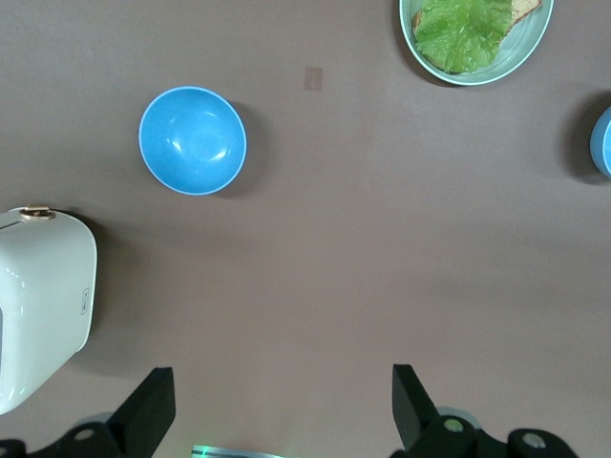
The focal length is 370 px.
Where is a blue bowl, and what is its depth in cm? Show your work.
Location: (192, 135)
Edge pixels: (192, 87), (192, 194)
Span in the image = 194 − 87 = 107 px
Real span ≈ 13.4 cm
Depth = focal length × real span / span in the image = 370 × 13.4 / 107 = 46.3 cm
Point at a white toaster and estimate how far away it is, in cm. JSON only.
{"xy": [48, 248], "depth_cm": 45.4}
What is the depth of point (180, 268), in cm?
57.0
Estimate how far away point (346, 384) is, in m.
0.64
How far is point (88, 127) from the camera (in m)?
0.51
